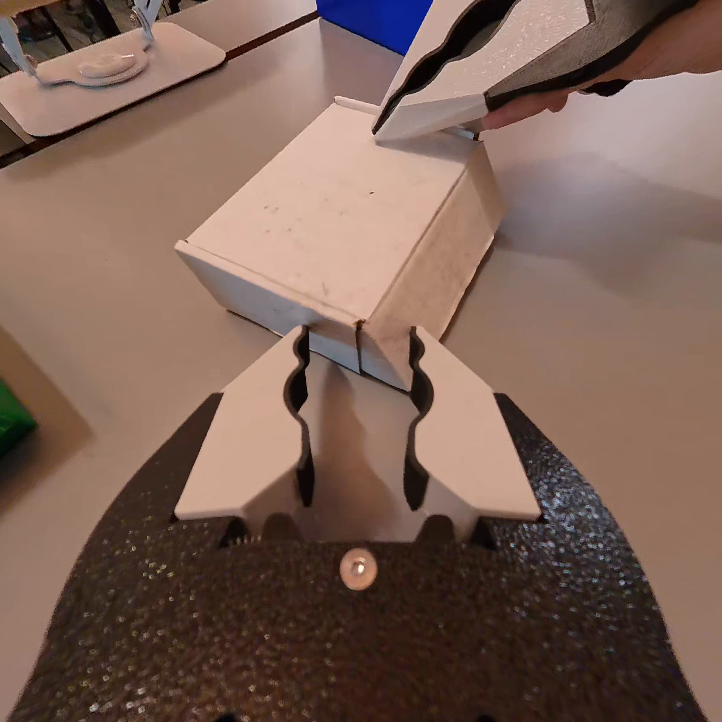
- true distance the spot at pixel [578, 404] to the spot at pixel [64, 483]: 273mm
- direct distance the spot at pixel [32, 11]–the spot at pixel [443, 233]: 3713mm
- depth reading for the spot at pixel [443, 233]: 161mm
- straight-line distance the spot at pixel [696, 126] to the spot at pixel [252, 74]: 437mm
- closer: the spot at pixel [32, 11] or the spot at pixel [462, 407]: the spot at pixel [462, 407]
